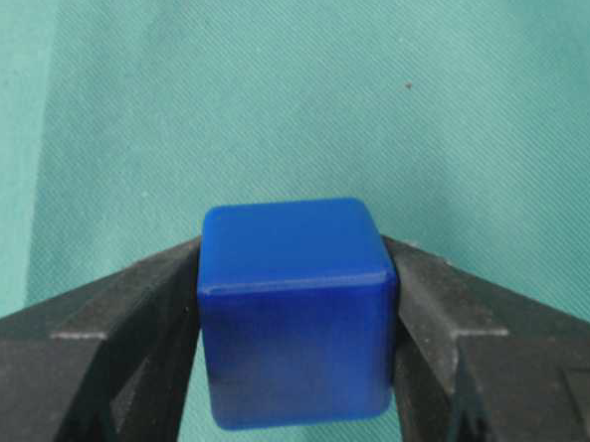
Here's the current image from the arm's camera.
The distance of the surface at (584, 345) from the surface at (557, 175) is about 0.132 metres.
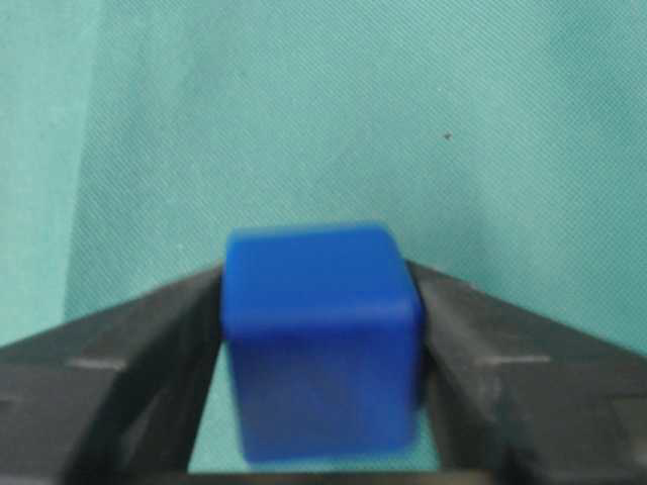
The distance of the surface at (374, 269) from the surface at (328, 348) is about 0.020 metres.
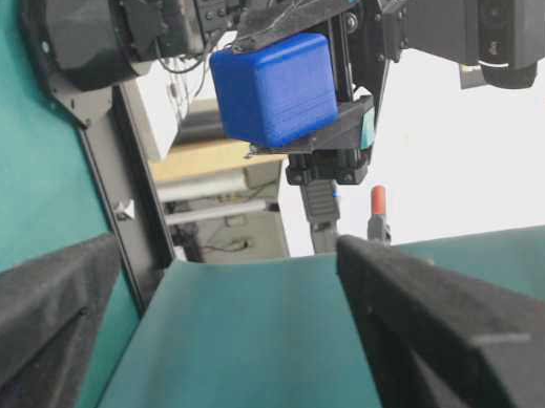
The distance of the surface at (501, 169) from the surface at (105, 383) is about 2.240 metres.
